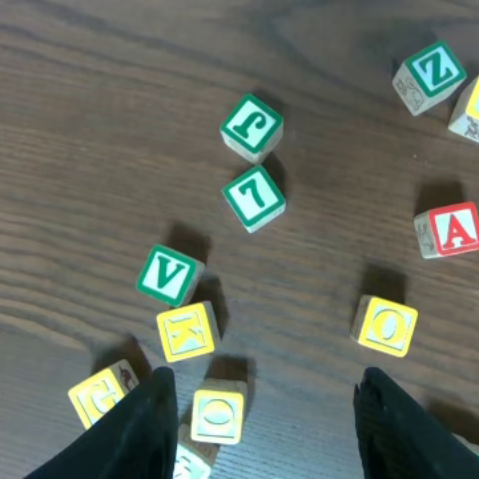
For the yellow-edged block at (189, 337), the width is 0.033m.
The range from the camera to the yellow-edged block at (189, 337) is 0.260m.
